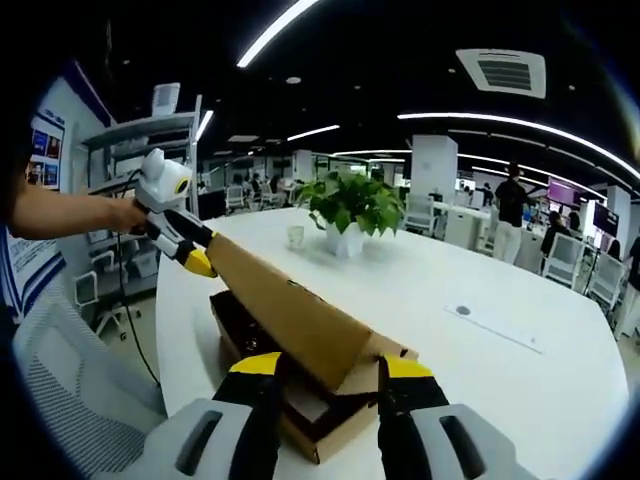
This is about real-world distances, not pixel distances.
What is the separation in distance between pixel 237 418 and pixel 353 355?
0.067 m

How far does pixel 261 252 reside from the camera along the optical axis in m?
0.777

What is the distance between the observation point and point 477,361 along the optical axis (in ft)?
0.917

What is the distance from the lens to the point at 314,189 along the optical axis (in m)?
0.692

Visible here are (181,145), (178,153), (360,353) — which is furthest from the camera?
(178,153)

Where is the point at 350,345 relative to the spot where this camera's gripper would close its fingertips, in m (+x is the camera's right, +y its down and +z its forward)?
(0.000, -0.009, -0.023)

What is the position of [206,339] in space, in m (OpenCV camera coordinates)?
(-0.233, 0.156, 0.332)

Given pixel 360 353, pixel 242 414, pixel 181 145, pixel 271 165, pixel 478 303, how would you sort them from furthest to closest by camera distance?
pixel 271 165 → pixel 181 145 → pixel 478 303 → pixel 360 353 → pixel 242 414

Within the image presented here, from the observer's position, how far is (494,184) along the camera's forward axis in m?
4.747

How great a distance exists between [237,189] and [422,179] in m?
5.008

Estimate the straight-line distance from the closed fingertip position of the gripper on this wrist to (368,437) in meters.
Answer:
0.178

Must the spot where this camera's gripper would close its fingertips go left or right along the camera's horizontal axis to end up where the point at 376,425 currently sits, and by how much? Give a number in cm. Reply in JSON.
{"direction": "right", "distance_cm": 4.9}

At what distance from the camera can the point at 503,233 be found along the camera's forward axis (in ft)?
6.277

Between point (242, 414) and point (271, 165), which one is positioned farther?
point (271, 165)

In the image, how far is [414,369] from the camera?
0.085m

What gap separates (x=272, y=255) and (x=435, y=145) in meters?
5.508

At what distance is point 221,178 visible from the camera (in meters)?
5.439

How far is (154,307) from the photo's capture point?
1.474 m

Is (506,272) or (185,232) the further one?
(506,272)

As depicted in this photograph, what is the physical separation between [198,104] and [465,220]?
3493 millimetres

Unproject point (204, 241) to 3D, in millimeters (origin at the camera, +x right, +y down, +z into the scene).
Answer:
(-204, -26, 304)

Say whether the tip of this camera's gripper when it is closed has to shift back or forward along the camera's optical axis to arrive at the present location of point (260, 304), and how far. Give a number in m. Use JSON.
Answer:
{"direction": "forward", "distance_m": 0.021}

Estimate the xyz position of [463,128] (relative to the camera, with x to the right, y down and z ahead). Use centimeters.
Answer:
(323.6, -310.3, 362.5)

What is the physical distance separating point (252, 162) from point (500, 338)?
6780 millimetres

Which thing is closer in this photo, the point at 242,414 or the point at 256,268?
the point at 242,414

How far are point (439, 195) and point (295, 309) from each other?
5.400 m

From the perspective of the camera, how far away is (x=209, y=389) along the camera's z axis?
23.1 centimetres
